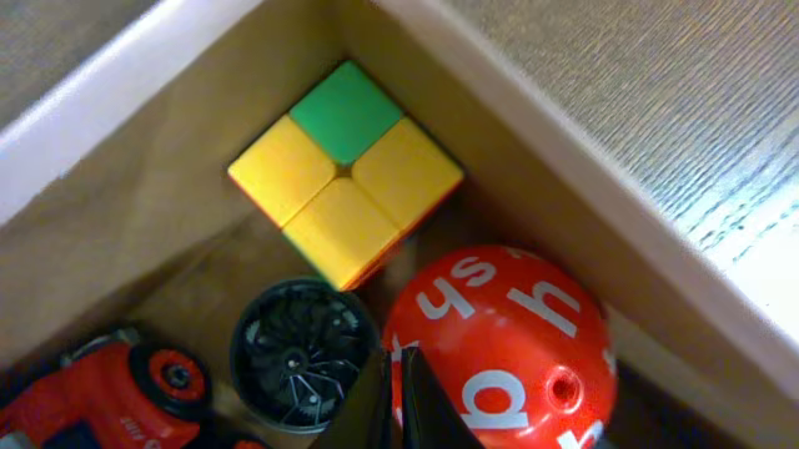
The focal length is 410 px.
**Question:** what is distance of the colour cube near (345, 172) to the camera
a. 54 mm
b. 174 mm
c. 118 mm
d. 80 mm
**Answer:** c. 118 mm

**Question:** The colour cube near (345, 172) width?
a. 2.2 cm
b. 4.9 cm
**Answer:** b. 4.9 cm

